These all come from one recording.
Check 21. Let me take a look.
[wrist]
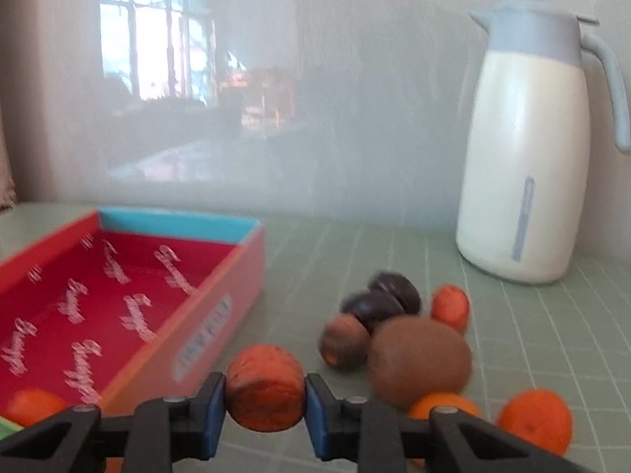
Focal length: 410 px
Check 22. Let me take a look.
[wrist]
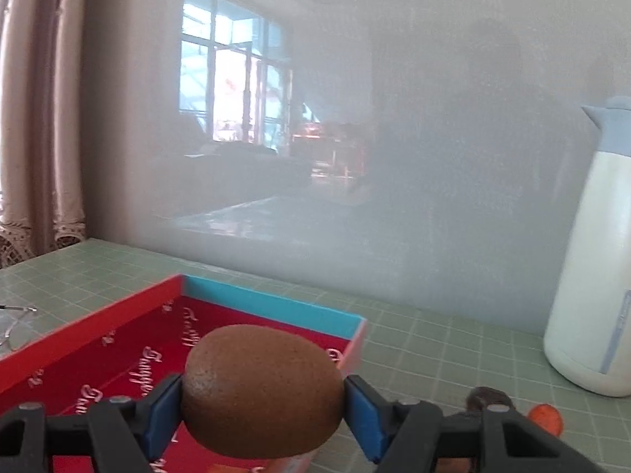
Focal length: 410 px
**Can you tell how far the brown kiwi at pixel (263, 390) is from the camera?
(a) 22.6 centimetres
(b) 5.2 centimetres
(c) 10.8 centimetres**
c

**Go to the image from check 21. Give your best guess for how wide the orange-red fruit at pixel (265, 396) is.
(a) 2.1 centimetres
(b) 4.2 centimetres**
a

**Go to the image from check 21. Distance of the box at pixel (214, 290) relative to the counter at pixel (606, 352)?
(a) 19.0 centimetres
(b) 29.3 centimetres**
b

